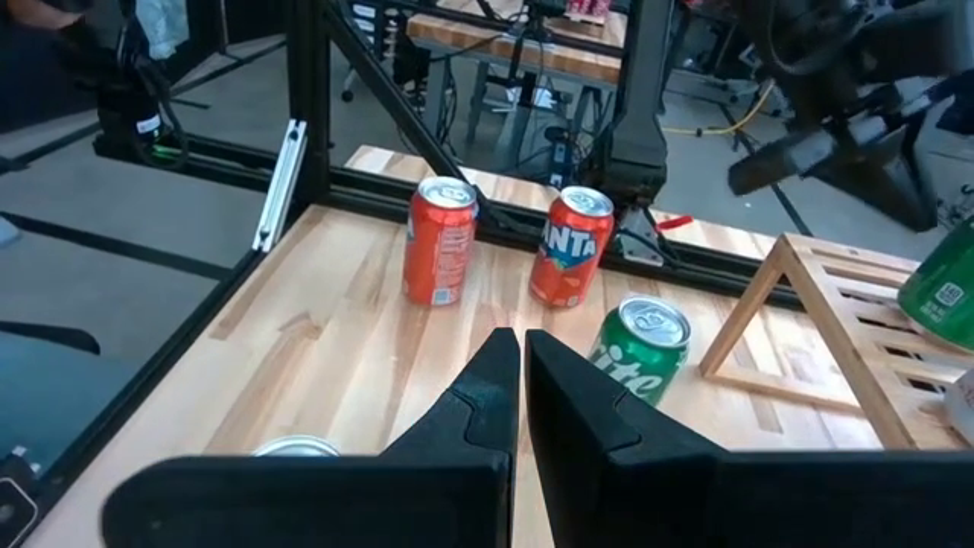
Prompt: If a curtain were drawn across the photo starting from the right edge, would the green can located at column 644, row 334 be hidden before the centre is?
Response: Yes

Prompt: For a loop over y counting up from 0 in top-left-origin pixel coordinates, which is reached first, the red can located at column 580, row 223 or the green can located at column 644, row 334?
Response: The red can

